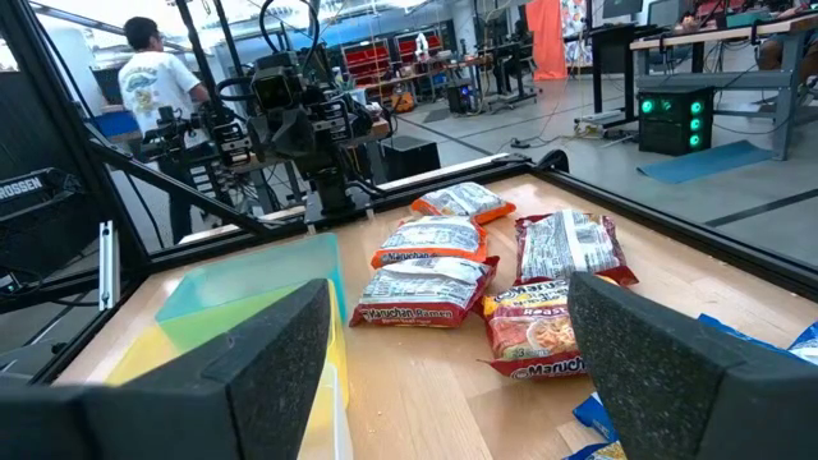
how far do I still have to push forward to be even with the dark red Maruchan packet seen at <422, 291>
0.258 meters.
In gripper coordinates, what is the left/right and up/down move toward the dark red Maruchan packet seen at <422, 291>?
Right 0.003 meters / down 0.143 meters.
